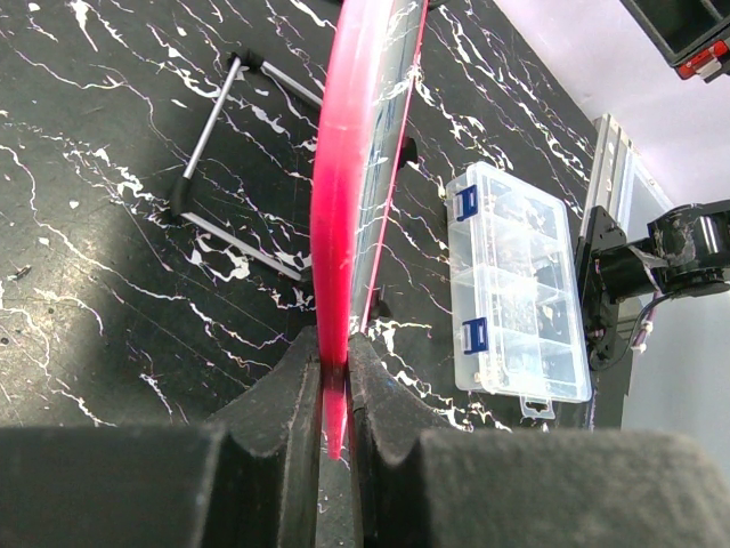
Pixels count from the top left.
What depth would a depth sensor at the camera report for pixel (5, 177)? 24.9 centimetres
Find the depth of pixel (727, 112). 69.6 centimetres
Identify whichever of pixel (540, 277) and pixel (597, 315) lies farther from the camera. Pixel (597, 315)
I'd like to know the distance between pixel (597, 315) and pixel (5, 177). 55.0 centimetres
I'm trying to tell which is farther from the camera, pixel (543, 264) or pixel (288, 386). Pixel (543, 264)
